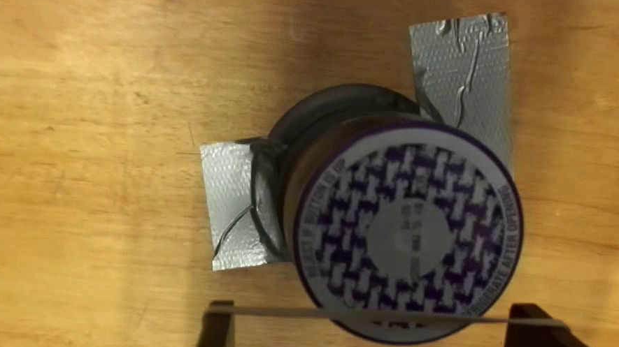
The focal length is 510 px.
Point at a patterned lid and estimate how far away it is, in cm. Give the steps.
Position in the image: (408, 237)
Edge pixels: (297, 213), (521, 221)
Span in the image = sqrt((521 - 297)^2 + (221 - 213)^2) = 224 px
Actual span: about 6.6 cm
Depth = focal length * actual span / span in the image = 510 * 6.6 / 224 = 15.0 cm
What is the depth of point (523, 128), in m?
0.266
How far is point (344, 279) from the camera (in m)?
0.156
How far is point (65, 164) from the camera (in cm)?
27.8
